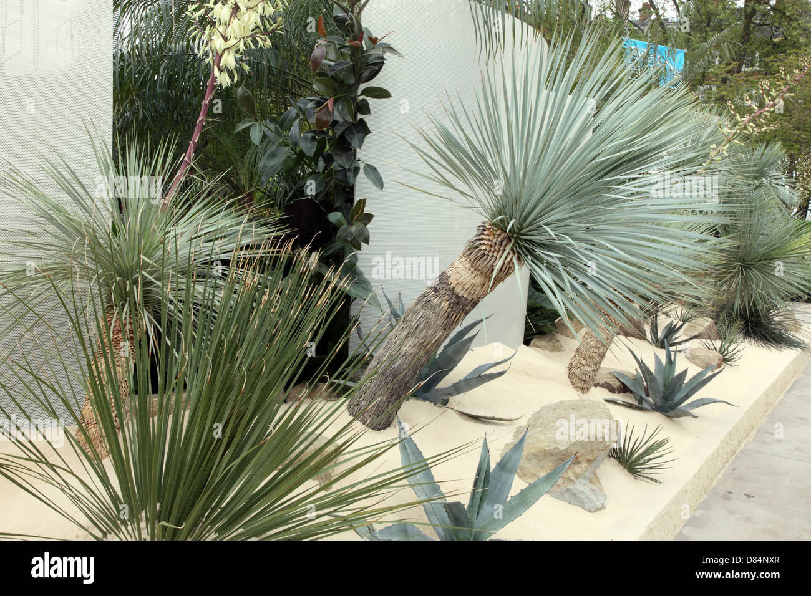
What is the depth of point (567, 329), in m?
5.820
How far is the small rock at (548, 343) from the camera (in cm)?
534.4
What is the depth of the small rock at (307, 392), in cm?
328.5
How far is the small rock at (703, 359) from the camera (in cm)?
580.5
